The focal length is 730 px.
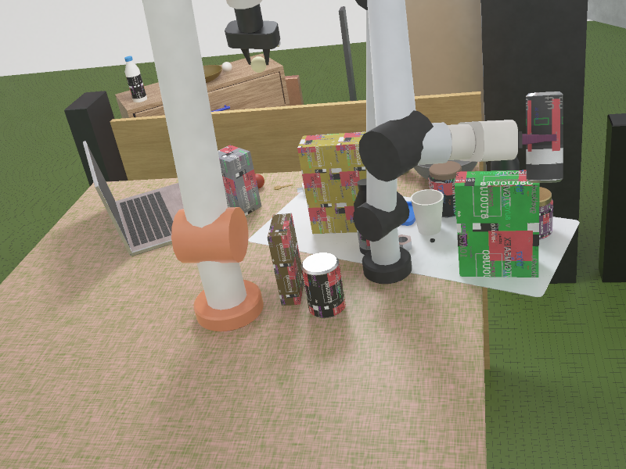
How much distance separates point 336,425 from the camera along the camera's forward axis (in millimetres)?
1181

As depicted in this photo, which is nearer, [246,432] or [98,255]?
[246,432]

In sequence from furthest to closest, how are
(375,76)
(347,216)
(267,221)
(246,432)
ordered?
(267,221) → (347,216) → (246,432) → (375,76)

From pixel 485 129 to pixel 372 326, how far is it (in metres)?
0.496

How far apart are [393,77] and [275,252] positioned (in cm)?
47.9

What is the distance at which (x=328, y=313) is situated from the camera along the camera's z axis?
4.649 feet

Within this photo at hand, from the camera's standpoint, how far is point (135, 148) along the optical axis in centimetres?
232.5

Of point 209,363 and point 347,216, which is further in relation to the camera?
point 347,216

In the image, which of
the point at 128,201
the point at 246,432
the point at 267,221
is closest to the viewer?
the point at 246,432

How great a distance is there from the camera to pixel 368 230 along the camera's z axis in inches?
56.99

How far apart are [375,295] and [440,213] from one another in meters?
0.268

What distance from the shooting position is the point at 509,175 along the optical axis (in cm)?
137.7

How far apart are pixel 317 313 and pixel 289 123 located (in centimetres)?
90.4

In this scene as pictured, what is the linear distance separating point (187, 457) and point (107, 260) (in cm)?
71.2

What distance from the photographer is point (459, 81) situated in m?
2.851

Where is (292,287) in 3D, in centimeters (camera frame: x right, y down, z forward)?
(-4.1, 10.5, 145.9)

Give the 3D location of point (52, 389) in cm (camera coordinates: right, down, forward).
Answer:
(-48.5, 29.0, 136.6)

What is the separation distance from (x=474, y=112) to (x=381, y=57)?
1035mm

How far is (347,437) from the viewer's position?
45.52 inches

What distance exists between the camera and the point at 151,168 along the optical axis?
92.64 inches

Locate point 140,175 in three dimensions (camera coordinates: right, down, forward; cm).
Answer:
(-56.0, -19.2, 237.5)

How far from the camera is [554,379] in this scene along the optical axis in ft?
8.045
